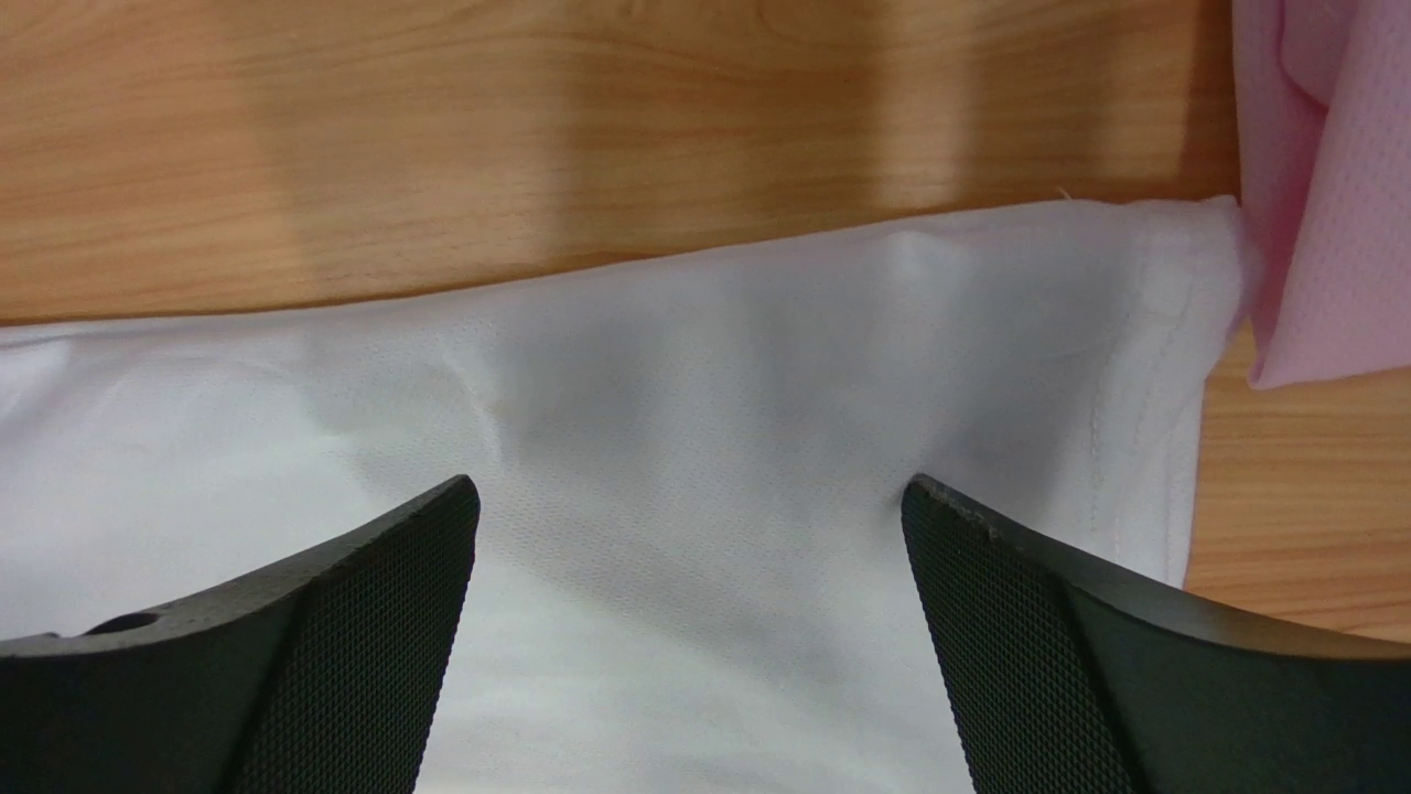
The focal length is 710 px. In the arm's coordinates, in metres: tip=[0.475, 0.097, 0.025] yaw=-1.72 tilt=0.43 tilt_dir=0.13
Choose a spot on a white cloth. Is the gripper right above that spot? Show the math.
White cloth: pixel (692, 406)
Spot straight below the gripper: (697, 459)
Offset right in the image: about -0.001 m
Offset up in the image: about 0.013 m
Image right, in the arm's axes = (cos(yaw), sin(yaw)) = (cos(-1.72), sin(-1.72)) = (-0.149, -0.989)
Image up, in the arm's axes = (-sin(yaw), cos(yaw)) = (0.989, -0.149)
Move = offset right * image right + offset up * image up = -0.001 * (-0.149, -0.989) + 0.013 * (0.989, -0.149) = (0.013, -0.001) m
Goal = tip + move = (0.475, 0.097) + (0.013, -0.001) = (0.488, 0.096) m
Length of the move = sqrt(0.013^2 + (-0.001)^2) = 0.013 m
Lined up (within 0.02 m)? 0.013 < 0.02, so yes
